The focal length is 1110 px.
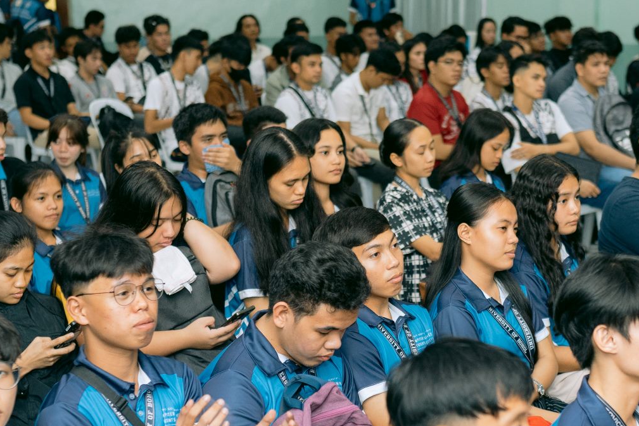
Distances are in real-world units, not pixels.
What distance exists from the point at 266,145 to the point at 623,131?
346cm

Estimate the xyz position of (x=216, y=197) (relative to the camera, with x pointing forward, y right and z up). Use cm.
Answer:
(447, -42, 6)

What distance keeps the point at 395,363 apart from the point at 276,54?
249 inches

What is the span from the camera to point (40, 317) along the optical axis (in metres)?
3.43

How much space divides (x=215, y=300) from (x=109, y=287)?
1.46m

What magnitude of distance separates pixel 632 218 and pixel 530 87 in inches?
82.0

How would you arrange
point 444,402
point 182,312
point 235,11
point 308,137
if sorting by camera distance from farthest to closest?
point 235,11
point 308,137
point 182,312
point 444,402

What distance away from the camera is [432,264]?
3969 mm

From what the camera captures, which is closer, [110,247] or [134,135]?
[110,247]

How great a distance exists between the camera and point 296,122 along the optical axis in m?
7.36

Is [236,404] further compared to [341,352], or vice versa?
[341,352]

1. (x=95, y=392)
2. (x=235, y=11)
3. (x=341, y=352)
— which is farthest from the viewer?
(x=235, y=11)

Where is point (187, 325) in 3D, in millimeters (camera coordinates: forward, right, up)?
(3507, -421, -357)

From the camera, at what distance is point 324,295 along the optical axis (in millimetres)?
2556

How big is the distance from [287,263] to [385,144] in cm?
210

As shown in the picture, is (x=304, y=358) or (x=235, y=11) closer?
(x=304, y=358)

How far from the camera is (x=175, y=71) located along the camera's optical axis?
7.63 metres

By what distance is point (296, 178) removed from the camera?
3.81 metres

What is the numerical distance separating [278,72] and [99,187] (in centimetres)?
336

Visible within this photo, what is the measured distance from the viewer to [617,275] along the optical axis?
223cm

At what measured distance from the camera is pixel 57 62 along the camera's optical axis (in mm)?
9179

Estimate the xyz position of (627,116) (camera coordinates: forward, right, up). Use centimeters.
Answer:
(675, 188, 58)

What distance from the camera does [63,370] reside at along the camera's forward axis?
267 centimetres
